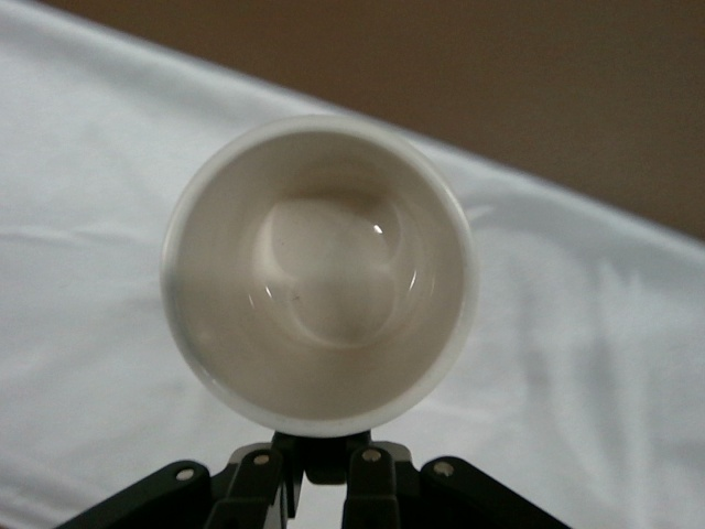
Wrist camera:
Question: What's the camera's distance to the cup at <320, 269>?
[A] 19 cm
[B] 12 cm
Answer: [A]

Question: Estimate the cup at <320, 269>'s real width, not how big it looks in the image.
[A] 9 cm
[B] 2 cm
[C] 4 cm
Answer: [A]

